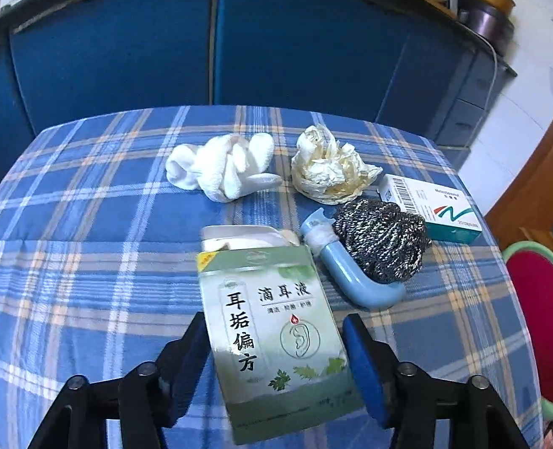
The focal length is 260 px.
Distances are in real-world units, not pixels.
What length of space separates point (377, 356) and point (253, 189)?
4.48 inches

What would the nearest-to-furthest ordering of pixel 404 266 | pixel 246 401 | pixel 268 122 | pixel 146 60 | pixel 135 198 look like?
pixel 246 401, pixel 404 266, pixel 135 198, pixel 268 122, pixel 146 60

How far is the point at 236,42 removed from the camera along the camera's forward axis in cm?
39.6

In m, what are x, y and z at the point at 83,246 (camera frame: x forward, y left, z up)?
(0.145, 0.135, -0.011)

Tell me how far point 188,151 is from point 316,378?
6.02 inches

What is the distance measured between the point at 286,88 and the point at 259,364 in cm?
55.4

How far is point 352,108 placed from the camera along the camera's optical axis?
62.4 cm

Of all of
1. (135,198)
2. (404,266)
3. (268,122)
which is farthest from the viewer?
(268,122)

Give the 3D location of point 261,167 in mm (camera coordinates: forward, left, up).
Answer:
(147, 9, 33)

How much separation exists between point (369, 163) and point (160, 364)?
233 millimetres

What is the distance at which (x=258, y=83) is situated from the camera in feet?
1.587

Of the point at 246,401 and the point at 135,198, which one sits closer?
the point at 246,401

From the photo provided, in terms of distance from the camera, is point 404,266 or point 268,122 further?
point 268,122

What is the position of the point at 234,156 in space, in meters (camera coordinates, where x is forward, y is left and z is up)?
(0.149, 0.025, 0.040)

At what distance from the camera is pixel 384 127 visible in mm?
293

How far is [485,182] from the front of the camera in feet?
3.295

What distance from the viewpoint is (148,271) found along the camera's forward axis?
14.1 cm

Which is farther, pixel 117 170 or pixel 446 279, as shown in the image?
pixel 117 170

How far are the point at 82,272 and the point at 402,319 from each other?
205 mm

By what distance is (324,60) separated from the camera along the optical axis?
485 mm

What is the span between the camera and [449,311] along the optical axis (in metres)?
0.142

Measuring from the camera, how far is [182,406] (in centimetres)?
6.7

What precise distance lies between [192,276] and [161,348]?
45mm
